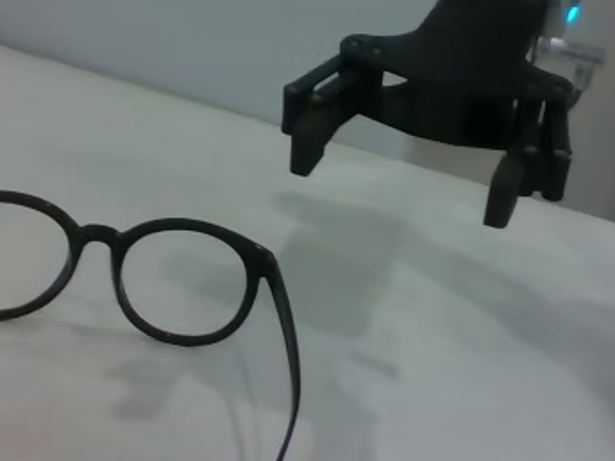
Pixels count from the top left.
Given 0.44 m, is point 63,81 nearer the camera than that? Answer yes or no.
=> No.
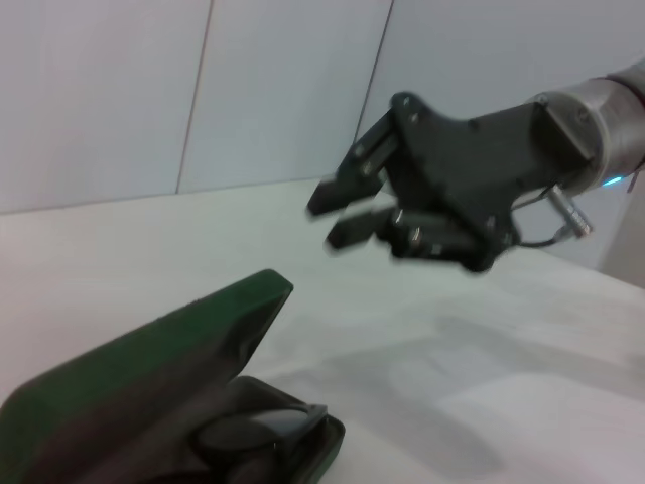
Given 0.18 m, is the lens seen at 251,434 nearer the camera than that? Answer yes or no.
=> No.
